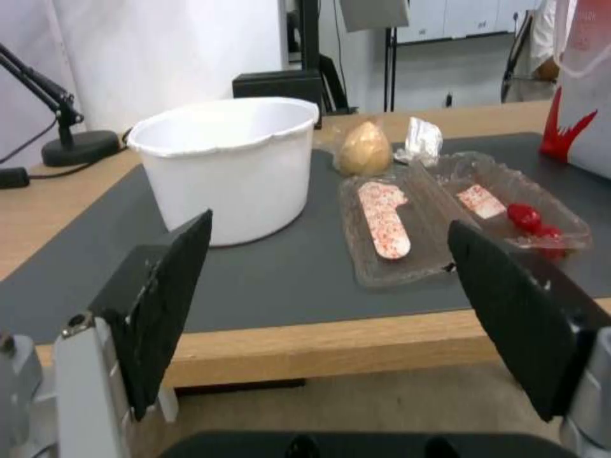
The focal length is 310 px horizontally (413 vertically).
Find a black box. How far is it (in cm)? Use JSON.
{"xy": [302, 84], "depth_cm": 68.0}
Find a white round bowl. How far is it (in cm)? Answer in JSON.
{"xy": [232, 156], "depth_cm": 29.3}
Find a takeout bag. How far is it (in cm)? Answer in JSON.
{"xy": [578, 128], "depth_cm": 42.5}
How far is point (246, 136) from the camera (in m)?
0.482
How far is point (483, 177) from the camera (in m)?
0.384
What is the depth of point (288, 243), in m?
0.345
